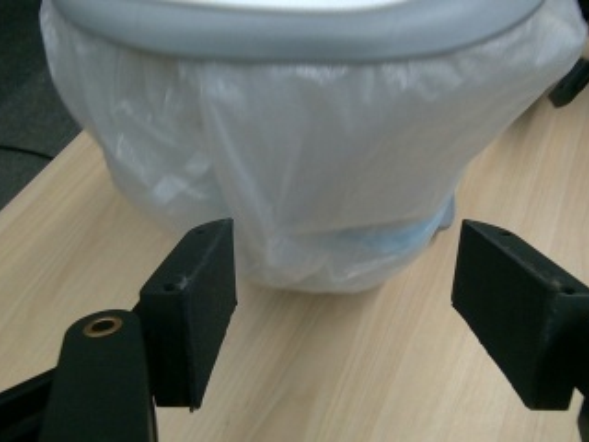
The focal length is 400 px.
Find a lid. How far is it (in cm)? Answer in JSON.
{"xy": [306, 32], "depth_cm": 13.0}
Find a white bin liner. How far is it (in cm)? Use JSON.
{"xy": [315, 151], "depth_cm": 15.5}
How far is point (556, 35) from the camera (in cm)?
14.7
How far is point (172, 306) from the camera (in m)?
0.069
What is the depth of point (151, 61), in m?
0.143
